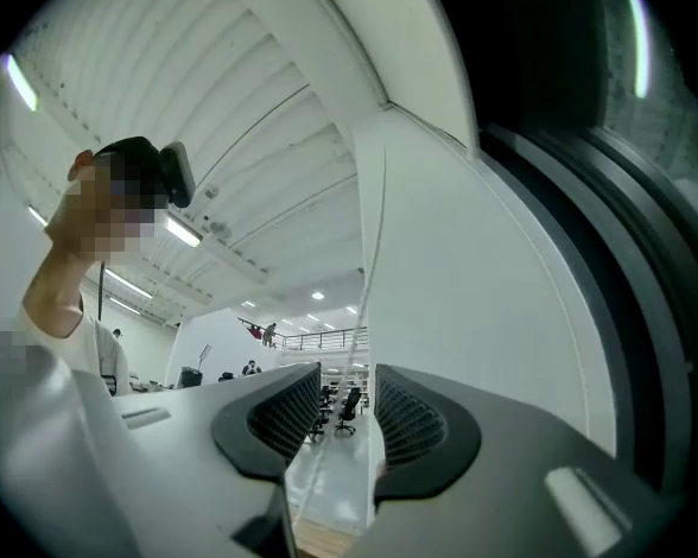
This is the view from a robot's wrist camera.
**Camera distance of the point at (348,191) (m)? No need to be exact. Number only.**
1.42

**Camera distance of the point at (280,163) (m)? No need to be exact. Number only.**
1.17

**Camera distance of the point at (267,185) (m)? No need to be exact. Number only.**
1.33

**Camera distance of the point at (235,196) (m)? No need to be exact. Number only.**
1.37

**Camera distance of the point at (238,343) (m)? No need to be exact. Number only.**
4.36

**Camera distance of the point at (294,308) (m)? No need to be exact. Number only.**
4.74

